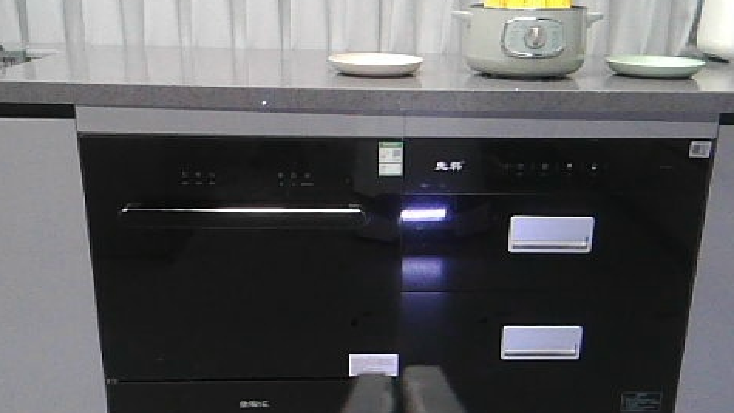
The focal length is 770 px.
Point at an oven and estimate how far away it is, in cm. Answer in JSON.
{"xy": [227, 277], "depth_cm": 145.6}
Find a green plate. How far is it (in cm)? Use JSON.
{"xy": [655, 68], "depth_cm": 151.3}
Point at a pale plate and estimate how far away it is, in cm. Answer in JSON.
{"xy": [373, 65], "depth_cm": 146.3}
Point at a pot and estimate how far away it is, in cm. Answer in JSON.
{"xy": [532, 44], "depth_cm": 143.1}
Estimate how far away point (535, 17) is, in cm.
142.1
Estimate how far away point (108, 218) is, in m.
1.407
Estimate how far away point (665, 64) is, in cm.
162.0
